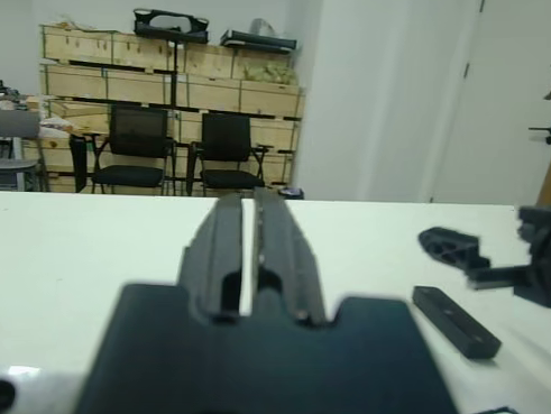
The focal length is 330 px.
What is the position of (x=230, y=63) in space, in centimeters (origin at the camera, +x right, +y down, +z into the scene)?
(-36.9, -116.4, 275.0)

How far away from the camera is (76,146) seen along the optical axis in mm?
2159

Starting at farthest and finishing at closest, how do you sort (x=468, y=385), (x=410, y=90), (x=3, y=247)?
(x=410, y=90) → (x=3, y=247) → (x=468, y=385)

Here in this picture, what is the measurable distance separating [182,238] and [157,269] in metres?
0.102

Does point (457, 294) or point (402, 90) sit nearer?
point (457, 294)

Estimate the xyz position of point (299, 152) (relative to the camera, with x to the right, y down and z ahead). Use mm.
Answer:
(189, -449, 2786)

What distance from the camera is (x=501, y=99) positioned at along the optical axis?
236.2cm

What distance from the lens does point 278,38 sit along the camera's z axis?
279.6 centimetres

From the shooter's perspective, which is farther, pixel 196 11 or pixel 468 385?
pixel 196 11

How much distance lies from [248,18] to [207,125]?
1.162 meters

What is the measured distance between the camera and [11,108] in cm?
253.8

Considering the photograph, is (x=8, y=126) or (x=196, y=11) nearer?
(x=8, y=126)

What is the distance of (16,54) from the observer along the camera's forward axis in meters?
2.959

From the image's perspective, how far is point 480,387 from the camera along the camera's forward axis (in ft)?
0.809

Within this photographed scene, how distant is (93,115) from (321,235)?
2.623 meters

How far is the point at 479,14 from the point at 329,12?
1.048 meters

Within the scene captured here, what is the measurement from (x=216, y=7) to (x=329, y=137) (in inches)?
59.76

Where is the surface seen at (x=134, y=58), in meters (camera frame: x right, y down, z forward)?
(-1.078, -1.129, 2.510)

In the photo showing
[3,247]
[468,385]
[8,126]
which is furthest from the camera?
[8,126]

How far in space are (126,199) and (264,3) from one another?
9.832ft

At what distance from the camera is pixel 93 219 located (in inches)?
19.07

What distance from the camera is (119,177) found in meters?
2.252

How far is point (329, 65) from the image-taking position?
2.620 metres
